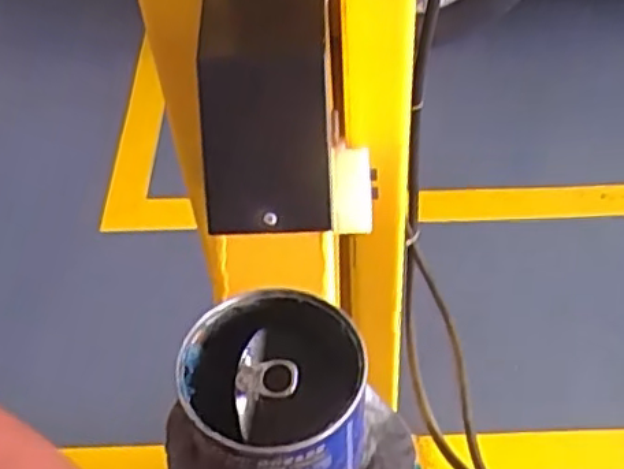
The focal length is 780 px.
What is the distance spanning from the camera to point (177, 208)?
1958 millimetres

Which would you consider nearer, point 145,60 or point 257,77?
point 257,77

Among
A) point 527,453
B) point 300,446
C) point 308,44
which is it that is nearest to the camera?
point 300,446

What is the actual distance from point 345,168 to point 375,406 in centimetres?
30.0

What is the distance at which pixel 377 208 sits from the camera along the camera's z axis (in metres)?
0.745

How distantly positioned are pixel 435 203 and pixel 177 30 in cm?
138.3

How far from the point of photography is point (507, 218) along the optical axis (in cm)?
194.1

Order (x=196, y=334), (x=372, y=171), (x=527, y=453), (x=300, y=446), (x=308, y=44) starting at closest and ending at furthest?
(x=300, y=446) → (x=196, y=334) → (x=308, y=44) → (x=372, y=171) → (x=527, y=453)

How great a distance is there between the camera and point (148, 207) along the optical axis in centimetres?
202.1

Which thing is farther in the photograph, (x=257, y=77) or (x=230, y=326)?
(x=257, y=77)

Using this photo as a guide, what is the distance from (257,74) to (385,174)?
16.9 cm

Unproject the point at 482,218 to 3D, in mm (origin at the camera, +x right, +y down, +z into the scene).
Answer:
(424, -41, 1943)

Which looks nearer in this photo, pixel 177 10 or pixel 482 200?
pixel 177 10

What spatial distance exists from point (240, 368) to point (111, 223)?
1.573 metres

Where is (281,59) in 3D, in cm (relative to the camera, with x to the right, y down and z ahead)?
(-2.4, -13.7, 61.2)

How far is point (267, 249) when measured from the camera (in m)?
0.542

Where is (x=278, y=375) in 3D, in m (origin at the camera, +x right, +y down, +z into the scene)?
(-0.018, 0.075, 0.416)

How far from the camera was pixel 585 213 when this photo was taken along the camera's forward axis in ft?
6.319

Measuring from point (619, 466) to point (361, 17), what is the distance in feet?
3.526

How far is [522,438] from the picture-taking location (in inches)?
60.72

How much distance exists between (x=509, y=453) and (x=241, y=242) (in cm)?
118.0

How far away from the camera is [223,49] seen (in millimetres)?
636

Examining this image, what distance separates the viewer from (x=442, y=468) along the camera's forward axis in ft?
4.773
